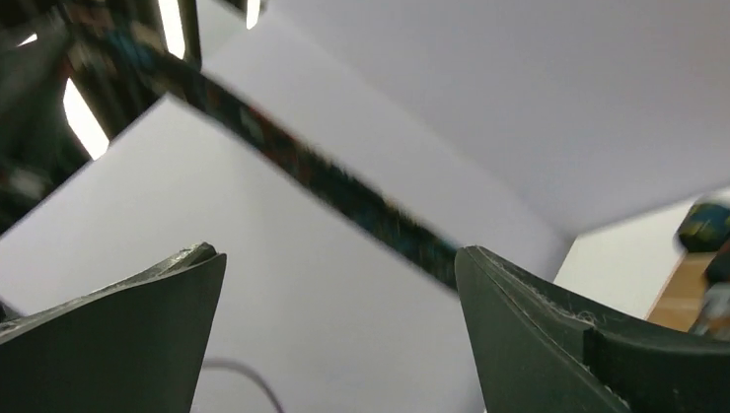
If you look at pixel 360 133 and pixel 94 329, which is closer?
pixel 94 329

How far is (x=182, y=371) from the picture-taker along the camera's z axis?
0.372ft

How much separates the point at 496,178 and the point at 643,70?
423 millimetres

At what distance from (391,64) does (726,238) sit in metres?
0.664

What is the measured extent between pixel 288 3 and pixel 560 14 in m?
0.592

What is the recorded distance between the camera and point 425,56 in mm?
866

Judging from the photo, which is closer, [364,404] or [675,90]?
[675,90]

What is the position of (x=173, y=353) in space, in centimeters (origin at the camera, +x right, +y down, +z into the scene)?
(-4.8, 3.7, 10.6)

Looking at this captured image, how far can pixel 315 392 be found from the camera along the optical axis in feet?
2.700

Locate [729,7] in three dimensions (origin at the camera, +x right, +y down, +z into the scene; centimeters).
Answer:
(44.5, -24.4, 53.4)

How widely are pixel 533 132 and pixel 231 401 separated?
774 millimetres

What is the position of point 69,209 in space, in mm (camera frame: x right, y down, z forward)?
(-568, 6, 791)

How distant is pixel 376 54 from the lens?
944 millimetres

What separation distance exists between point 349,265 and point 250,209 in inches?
9.55

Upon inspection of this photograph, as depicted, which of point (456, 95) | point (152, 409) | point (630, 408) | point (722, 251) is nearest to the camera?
point (630, 408)

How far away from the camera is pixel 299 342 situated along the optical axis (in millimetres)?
844

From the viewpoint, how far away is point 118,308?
0.085 metres

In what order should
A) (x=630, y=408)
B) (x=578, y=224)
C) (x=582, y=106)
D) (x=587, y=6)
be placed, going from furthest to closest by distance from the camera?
(x=578, y=224)
(x=582, y=106)
(x=587, y=6)
(x=630, y=408)

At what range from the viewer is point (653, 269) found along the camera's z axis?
710 millimetres

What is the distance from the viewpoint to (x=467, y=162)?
41.32 inches

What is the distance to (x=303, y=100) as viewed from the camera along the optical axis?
3.301ft

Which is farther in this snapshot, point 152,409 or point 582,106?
point 582,106
